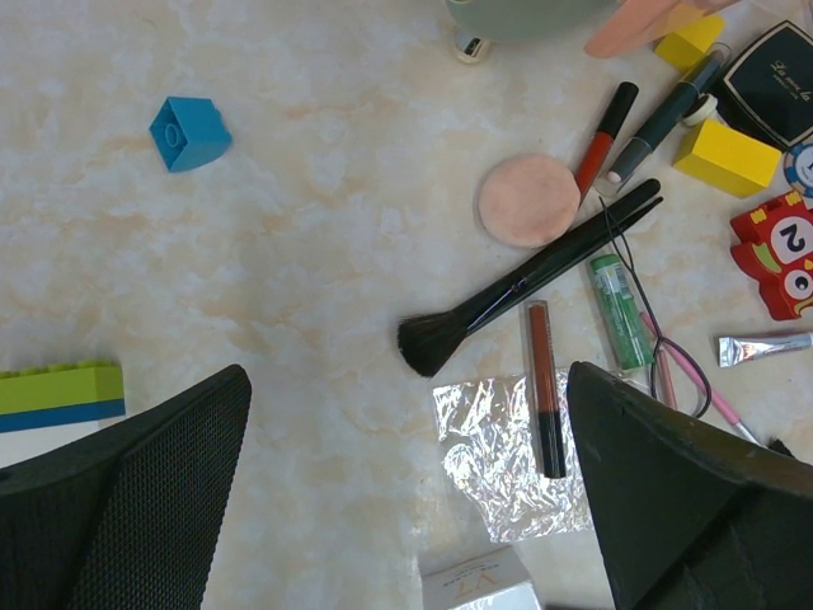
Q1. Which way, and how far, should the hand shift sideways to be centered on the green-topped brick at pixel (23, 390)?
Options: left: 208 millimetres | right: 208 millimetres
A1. left: 208 millimetres

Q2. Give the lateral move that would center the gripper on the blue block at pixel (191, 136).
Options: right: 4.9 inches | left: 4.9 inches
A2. left: 4.9 inches

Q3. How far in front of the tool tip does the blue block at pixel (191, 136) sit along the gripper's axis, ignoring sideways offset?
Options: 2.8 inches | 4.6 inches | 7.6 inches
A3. 7.6 inches

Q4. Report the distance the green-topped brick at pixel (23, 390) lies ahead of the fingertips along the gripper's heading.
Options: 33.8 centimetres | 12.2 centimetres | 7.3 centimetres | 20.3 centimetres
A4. 7.3 centimetres

